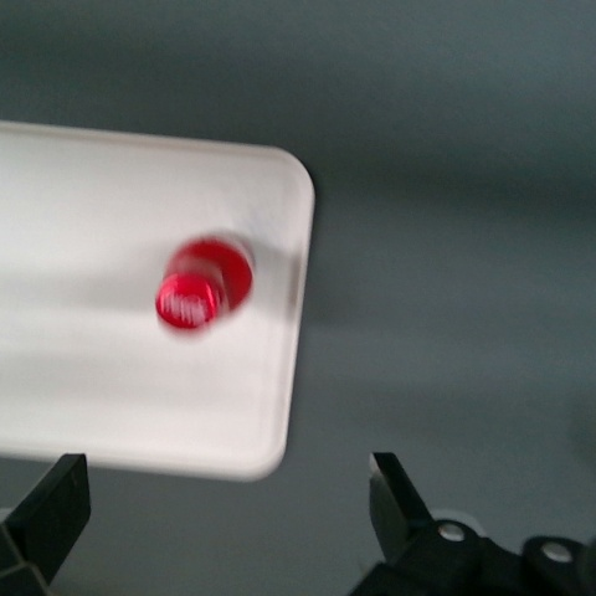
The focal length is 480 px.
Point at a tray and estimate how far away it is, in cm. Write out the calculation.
Pixel: (1, 275)
Opposite edges: (52, 459), (85, 130)
Size in pixels = √((85 - 52)² + (459 - 130)²) = 331 px
Real size ≈ 27.7 cm
Distance = focal length · real size / size in pixels = 480 · 27.7 / 331 = 40.2 cm
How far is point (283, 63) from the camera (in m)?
0.359
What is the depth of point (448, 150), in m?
0.370
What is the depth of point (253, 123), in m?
0.367
